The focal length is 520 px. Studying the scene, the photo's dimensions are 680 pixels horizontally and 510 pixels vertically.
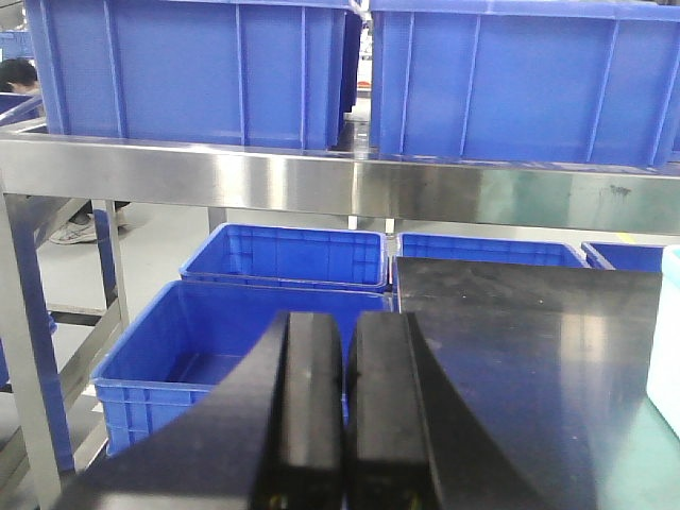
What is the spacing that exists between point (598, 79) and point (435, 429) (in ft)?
1.84

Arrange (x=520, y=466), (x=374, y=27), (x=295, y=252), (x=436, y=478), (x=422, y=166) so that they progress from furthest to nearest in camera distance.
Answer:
(x=295, y=252)
(x=374, y=27)
(x=422, y=166)
(x=520, y=466)
(x=436, y=478)

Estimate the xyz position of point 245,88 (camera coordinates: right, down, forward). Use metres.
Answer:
(-0.087, -0.150, 0.554)

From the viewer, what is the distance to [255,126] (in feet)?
1.87

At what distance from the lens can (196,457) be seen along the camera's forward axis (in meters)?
0.07

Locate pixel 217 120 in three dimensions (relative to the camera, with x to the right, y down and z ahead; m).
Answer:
(-0.120, -0.120, 0.569)

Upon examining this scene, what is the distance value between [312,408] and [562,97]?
547 mm

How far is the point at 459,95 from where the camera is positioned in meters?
0.55

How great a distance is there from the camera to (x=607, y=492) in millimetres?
301

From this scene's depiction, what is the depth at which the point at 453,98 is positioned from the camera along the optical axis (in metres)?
0.56

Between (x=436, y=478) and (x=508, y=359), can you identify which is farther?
(x=508, y=359)

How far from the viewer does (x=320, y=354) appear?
10.3 centimetres

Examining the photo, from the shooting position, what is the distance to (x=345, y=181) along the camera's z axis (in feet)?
1.73

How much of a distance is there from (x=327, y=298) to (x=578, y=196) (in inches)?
26.73

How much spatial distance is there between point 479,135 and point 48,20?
0.46 m

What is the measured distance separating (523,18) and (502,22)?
21 millimetres

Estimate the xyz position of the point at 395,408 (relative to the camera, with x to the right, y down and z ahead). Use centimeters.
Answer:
(1.1, 2.9, 8.6)

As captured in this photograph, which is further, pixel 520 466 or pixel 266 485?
pixel 520 466

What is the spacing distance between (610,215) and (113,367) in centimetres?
69.8

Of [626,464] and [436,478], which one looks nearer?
[436,478]

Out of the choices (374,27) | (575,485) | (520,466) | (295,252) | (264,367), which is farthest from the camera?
(295,252)

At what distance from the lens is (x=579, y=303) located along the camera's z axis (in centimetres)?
51.8

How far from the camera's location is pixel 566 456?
327mm
